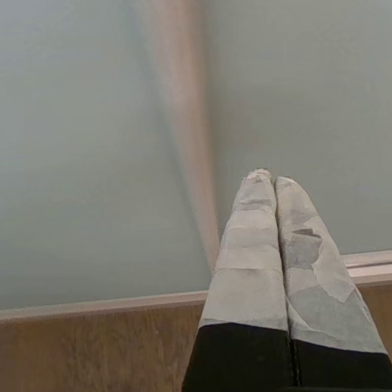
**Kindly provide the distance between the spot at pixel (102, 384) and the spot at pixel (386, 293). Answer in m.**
0.639 metres

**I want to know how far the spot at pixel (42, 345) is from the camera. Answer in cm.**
87.2 centimetres

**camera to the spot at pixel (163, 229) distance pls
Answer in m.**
0.503 metres

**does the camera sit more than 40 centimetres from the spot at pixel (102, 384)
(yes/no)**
Yes

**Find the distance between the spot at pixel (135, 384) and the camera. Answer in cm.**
83.2 centimetres

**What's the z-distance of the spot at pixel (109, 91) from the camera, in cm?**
28.5 centimetres

